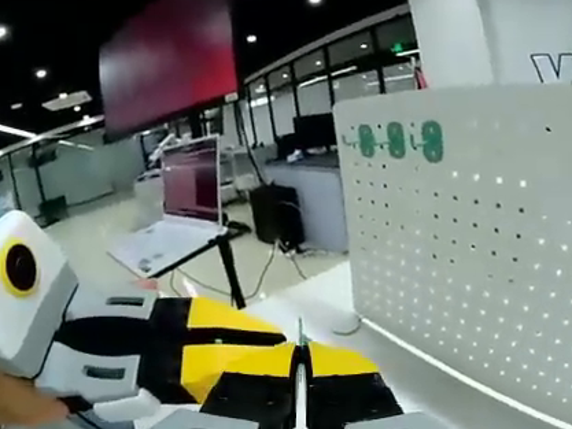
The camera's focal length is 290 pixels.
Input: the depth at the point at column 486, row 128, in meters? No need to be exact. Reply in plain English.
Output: The point at column 486, row 128 has a depth from the camera of 0.21 meters.
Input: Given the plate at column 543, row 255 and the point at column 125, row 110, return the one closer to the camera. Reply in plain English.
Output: Of the plate at column 543, row 255 and the point at column 125, row 110, the one in front from the camera's view is the plate at column 543, row 255.
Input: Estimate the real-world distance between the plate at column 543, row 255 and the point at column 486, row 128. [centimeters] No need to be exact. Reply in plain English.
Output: The distance separating the plate at column 543, row 255 and the point at column 486, row 128 is roughly 13 centimeters.
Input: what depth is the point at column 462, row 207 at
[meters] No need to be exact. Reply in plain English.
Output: The point at column 462, row 207 is at a depth of 0.26 meters.
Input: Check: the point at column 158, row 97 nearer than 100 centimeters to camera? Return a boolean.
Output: true
